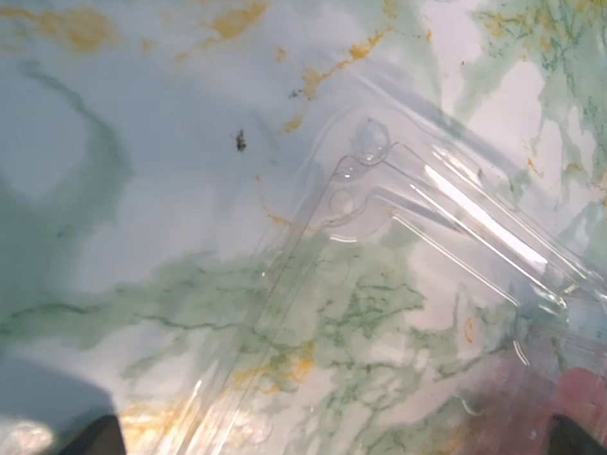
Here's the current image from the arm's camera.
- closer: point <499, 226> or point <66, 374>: point <66, 374>
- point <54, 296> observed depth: 91 millimetres
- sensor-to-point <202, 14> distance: 94 millimetres
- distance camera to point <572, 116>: 198 millimetres
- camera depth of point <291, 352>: 130 millimetres
